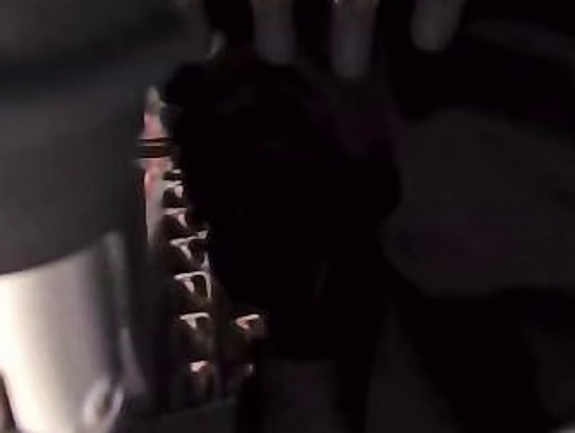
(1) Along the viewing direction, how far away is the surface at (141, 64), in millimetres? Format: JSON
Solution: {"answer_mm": 62}
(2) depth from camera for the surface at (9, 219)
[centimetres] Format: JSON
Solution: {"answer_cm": 6.5}
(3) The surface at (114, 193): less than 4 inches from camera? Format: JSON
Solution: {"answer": true}
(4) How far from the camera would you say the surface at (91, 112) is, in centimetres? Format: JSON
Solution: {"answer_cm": 6.1}
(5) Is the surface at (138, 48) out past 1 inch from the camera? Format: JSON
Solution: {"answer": true}
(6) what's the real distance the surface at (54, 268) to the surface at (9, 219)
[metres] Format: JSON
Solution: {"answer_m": 0.009}
